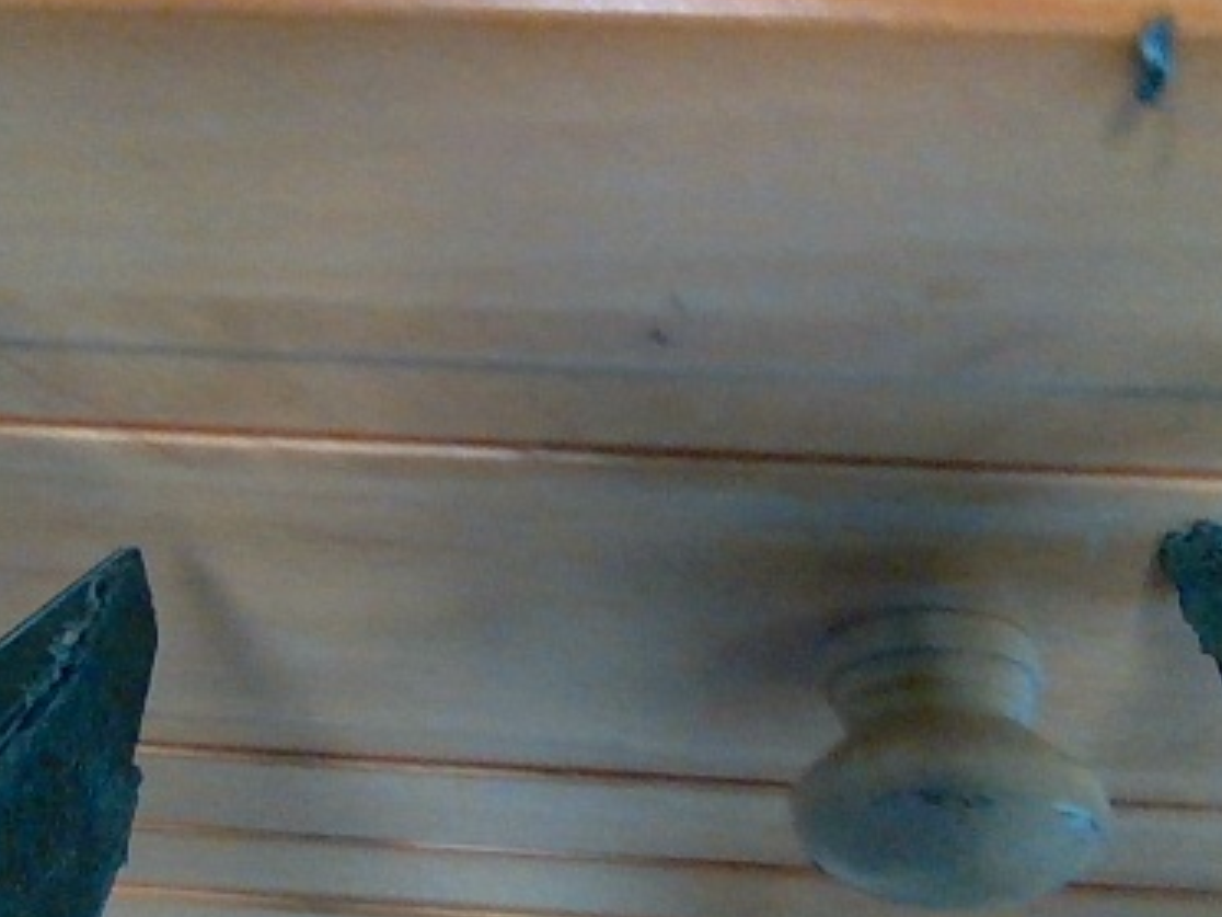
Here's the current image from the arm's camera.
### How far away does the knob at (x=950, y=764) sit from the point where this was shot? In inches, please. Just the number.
3.9

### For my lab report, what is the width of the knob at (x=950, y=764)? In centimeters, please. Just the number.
2.2

